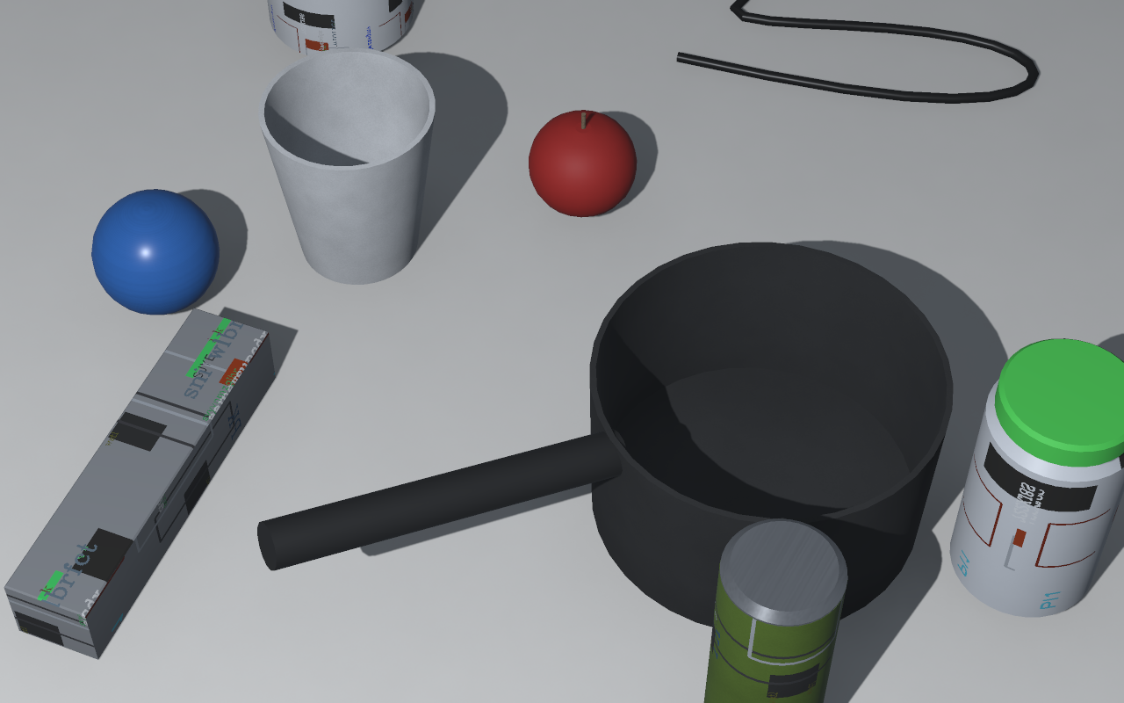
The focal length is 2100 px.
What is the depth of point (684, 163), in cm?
120.8
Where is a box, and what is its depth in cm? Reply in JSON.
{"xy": [141, 484], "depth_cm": 101.1}
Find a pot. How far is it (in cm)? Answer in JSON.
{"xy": [718, 423], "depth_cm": 108.2}
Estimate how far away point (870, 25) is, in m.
1.277
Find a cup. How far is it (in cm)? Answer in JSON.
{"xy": [351, 129], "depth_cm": 115.0}
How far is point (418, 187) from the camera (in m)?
1.108
